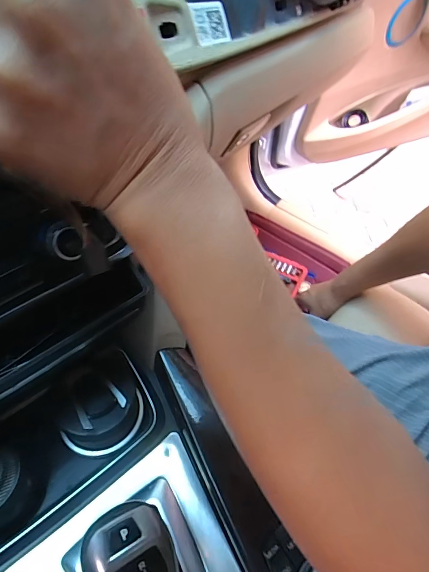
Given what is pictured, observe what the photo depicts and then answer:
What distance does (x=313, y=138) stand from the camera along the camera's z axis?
1.017m

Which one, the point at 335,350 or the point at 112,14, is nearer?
the point at 112,14

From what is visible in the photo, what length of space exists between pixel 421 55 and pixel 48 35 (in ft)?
4.218

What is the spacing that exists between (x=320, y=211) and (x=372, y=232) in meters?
0.286

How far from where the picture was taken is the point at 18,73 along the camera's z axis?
0.119 meters

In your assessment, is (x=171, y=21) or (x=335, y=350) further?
(x=335, y=350)

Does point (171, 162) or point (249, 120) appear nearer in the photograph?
point (171, 162)

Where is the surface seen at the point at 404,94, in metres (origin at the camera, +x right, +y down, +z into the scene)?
(0.592, -0.596, 1.120)

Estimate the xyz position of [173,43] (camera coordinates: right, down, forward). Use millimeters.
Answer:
(-32, -190, 279)

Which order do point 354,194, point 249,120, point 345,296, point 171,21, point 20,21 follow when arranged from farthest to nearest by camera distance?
1. point 354,194
2. point 345,296
3. point 249,120
4. point 171,21
5. point 20,21

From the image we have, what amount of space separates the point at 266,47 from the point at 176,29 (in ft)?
0.407

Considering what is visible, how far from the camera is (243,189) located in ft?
3.127

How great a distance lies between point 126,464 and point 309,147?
96.3 cm

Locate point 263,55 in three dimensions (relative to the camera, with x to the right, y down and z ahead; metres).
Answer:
(0.049, -0.233, 0.362)

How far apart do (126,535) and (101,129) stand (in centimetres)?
20.4

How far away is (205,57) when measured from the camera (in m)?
0.294

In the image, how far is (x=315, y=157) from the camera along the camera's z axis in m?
1.059

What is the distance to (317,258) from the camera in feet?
3.011

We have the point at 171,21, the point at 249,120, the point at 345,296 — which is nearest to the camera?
the point at 171,21

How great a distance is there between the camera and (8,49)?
4.62 inches

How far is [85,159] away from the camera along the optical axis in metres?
0.144

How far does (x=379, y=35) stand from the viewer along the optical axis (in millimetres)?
917
